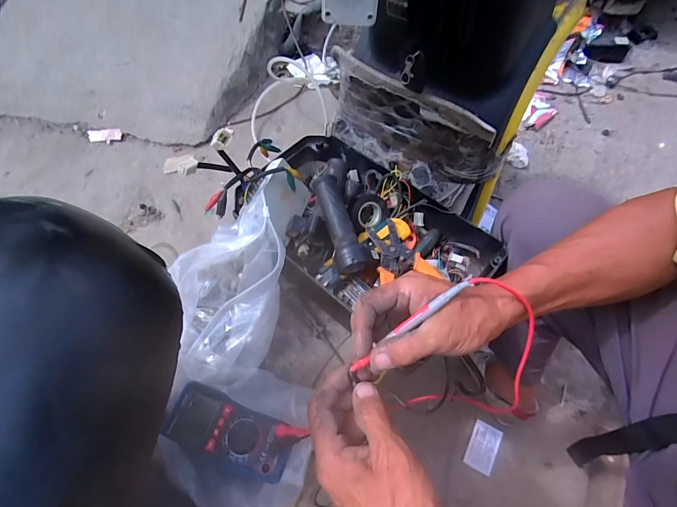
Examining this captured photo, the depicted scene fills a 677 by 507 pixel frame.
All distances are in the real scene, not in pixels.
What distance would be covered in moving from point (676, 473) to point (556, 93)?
1148 millimetres

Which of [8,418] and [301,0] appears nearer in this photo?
[8,418]

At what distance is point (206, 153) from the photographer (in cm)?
113.8

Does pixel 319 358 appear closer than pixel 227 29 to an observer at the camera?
Yes

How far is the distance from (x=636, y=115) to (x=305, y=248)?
1.221 m

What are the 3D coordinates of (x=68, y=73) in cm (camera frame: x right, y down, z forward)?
(-87.6, -58.4, 117.9)

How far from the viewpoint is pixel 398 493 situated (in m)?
0.250

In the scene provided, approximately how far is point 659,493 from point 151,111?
140.8 cm

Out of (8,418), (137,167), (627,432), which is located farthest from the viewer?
(137,167)

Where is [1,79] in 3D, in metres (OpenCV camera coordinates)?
(-1.127, -0.584, 1.218)

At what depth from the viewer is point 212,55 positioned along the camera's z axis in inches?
46.66

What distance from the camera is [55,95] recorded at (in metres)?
1.183

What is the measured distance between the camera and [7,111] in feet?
3.903

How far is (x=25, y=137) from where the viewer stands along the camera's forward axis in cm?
115.8

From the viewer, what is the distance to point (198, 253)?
433mm

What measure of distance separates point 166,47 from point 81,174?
1.602 ft

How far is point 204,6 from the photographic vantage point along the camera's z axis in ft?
3.812

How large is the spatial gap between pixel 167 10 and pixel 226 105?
1.254ft

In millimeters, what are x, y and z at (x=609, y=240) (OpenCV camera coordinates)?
(260, -12, 350)

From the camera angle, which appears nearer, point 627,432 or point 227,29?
point 627,432

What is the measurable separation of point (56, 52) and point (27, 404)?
1.507 meters

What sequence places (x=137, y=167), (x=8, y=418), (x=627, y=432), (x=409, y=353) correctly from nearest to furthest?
1. (x=8, y=418)
2. (x=409, y=353)
3. (x=627, y=432)
4. (x=137, y=167)

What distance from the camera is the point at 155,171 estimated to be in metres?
1.098
